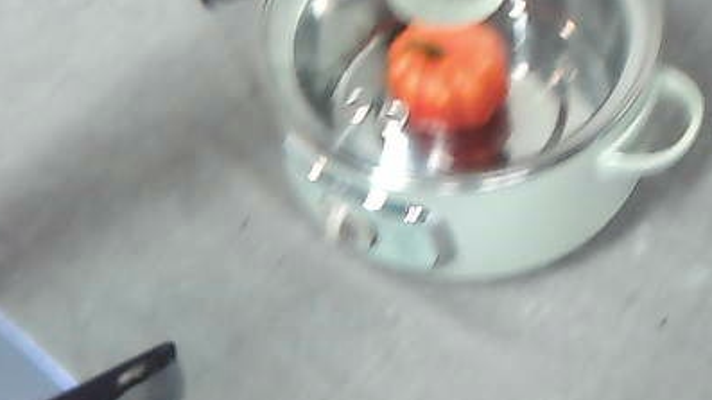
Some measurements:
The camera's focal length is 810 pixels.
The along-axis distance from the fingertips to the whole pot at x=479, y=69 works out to 15 inches.
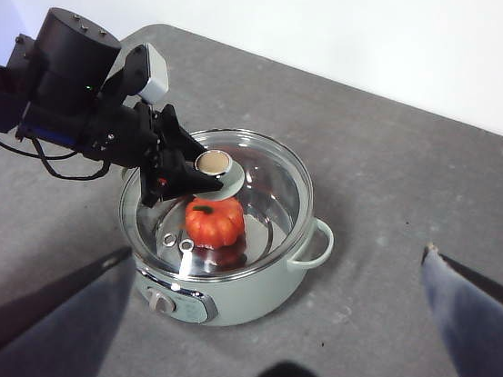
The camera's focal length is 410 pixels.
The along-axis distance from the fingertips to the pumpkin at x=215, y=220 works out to 14 inches.
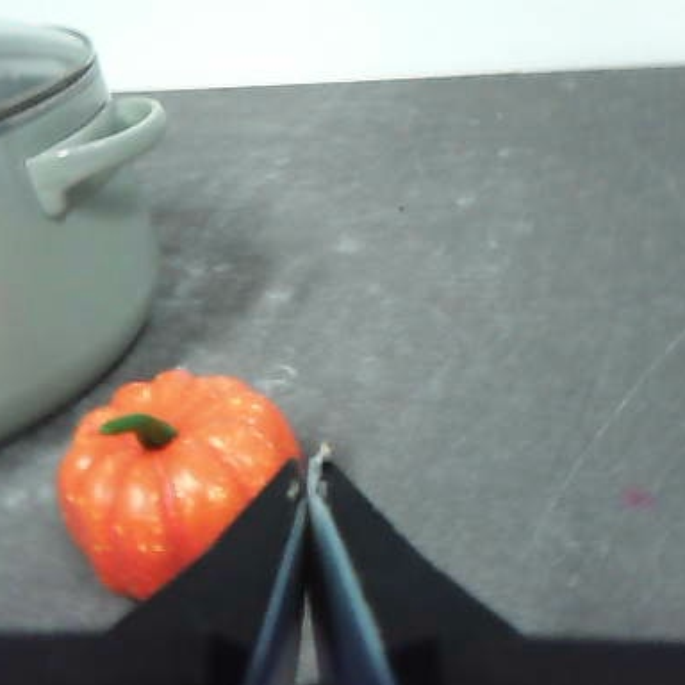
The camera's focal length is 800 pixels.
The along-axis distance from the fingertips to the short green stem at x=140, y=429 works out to 4 inches.
